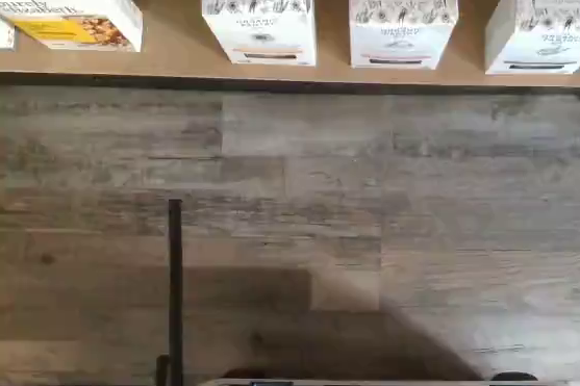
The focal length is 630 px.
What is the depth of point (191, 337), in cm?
96.6
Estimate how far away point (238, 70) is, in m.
0.898
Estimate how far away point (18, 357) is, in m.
0.972
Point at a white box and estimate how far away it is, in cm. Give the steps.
Position in the image: (260, 29)
Edge pixels: (211, 29), (314, 29)
Apparent size = 314 − 211 = 103 px
Actual size ≈ 12.5 cm
Depth = focal length × actual size ÷ apparent size = 630 × 12.5 ÷ 103 = 76.5 cm
